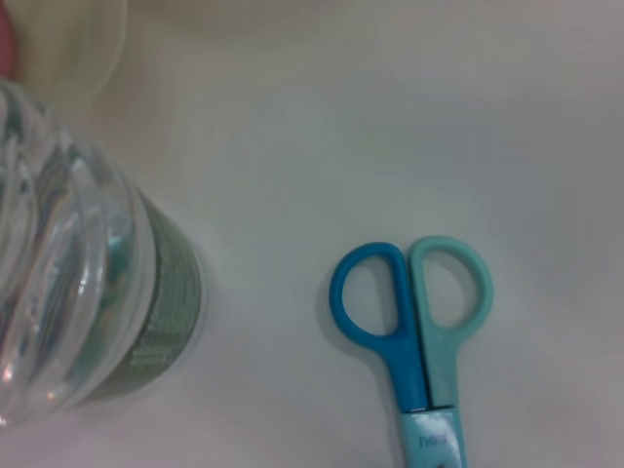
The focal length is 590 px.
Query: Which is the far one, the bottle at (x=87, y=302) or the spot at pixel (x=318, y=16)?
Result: the spot at pixel (x=318, y=16)
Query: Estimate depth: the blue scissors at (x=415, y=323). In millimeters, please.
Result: around 195 millimeters
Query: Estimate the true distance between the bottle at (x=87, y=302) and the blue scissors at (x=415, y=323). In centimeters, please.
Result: around 12.4 centimeters
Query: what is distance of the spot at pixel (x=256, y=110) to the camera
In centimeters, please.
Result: around 21.1 centimeters
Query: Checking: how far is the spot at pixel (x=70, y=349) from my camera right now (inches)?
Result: around 3.8 inches
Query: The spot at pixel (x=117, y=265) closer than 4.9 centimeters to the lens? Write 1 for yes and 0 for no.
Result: 0
